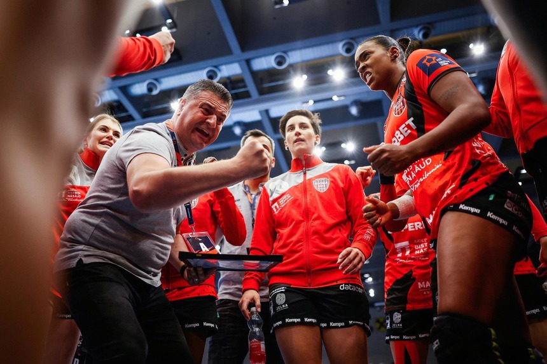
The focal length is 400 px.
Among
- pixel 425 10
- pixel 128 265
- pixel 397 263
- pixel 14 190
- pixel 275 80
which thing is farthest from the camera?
pixel 275 80

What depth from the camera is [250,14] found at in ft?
18.4

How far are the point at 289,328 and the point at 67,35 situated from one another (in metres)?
2.09

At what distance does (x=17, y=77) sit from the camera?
22 cm

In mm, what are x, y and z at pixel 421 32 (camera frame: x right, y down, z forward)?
(1975, -2005, 5324)

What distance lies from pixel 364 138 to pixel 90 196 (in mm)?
6675

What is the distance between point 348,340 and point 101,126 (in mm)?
2249

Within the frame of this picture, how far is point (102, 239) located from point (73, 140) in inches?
54.0

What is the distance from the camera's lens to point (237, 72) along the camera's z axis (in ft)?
20.9

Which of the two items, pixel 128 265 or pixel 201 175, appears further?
pixel 128 265

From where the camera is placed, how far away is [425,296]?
115 inches

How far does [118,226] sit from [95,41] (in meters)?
1.39

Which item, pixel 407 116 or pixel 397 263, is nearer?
pixel 407 116

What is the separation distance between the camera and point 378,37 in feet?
7.38

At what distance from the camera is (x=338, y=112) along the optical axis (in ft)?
23.1

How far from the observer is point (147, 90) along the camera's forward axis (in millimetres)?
6254

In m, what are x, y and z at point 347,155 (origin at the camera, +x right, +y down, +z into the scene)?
(1.50, -0.53, 8.05)

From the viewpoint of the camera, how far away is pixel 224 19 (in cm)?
530

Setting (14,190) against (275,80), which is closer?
(14,190)

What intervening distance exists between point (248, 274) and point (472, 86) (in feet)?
5.58

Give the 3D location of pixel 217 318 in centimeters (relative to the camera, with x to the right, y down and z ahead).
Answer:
(-37, 89, 259)

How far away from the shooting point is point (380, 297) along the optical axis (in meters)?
14.1

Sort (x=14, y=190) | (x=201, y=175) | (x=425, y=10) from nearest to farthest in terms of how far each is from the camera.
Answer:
(x=14, y=190) → (x=201, y=175) → (x=425, y=10)
